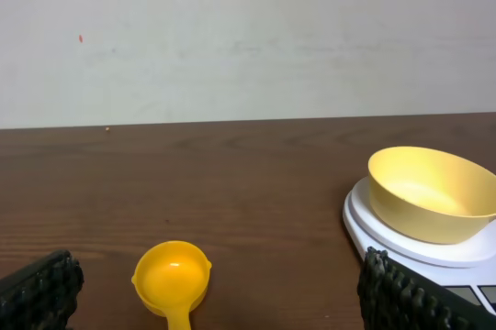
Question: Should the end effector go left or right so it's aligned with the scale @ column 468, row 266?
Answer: Right

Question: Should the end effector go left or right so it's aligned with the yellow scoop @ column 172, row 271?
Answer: Left

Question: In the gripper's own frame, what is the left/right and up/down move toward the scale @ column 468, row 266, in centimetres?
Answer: 22.1 cm right, 12.6 cm down

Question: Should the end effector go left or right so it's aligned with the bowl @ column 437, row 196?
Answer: Right

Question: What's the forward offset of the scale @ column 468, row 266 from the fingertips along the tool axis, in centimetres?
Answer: 12.8 cm

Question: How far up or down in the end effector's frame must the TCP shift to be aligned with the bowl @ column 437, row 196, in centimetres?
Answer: 10.0 cm down

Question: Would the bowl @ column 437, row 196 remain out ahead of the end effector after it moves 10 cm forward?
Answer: Yes

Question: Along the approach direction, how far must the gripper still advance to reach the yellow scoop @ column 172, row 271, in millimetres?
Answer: 138 mm

